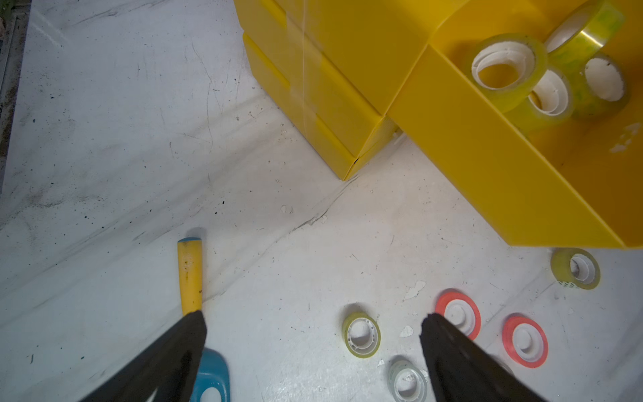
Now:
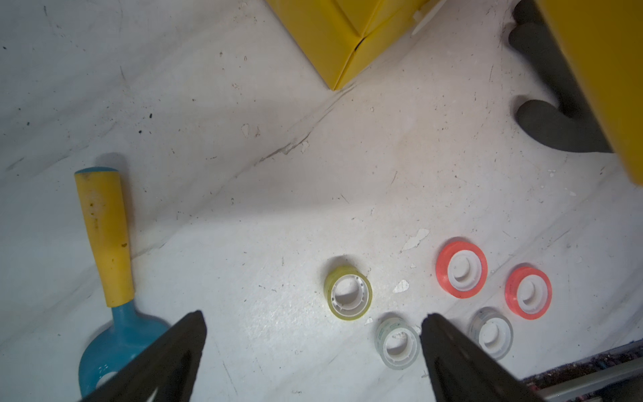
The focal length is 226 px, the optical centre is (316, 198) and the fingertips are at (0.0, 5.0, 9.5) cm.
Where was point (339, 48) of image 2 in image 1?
[344, 161]
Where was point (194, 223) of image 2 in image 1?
[246, 276]
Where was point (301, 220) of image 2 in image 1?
[323, 274]
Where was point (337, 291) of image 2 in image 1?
[352, 333]
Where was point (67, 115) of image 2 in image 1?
[173, 204]
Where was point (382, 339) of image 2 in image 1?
[393, 380]
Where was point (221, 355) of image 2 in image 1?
[260, 388]
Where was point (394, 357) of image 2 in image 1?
[406, 398]
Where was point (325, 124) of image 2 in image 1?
[338, 203]
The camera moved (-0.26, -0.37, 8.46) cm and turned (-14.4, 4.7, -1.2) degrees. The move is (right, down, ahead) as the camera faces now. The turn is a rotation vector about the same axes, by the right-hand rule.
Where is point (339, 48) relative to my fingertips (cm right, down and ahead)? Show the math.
In image 1: (344, 161)
Lens distortion: small, but non-square pixels can throw off triangulation
Depth: about 15.8 cm
Right of the camera: about 1.6 cm
Down from the camera: about -9.8 cm
Offset = (right, down, depth) - fingertips = (1.6, -9.8, 15.8) - (0.0, 5.0, 9.5) = (1.6, -14.8, 6.3) cm
Between the fingers? no
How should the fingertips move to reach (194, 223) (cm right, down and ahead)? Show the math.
In image 1: (246, 276)
Lens distortion: small
Corrected for the turn = (246, 276) rotated by (14.4, -4.7, 1.2) degrees = (228, 216)
Disparity in x = 228 - 194 = 34 px
Pixels from centre = 228 - 316 = -88 px
Depth = (focal length * move right - pixels from centre * move ahead) / disparity = (226 * (-0.26) - (-88) * 8.46) / 34 = (-58.76 - (-744.48)) / 34 = 685.72 / 34 = 20.2 cm
Right of the camera = (x - centre x) * depth / focal length = (194 - 316) * 20.2 / 226 = -10.9 cm
Down from the camera = (y - centre y) * depth / focal length = (223 - 198) * 20.2 / 226 = 2.2 cm
Offset = (right, down, depth) - fingertips = (-10.9, 2.2, 20.2) - (0.0, 5.0, 9.5) = (-10.9, -2.8, 10.7) cm
Between the fingers? no
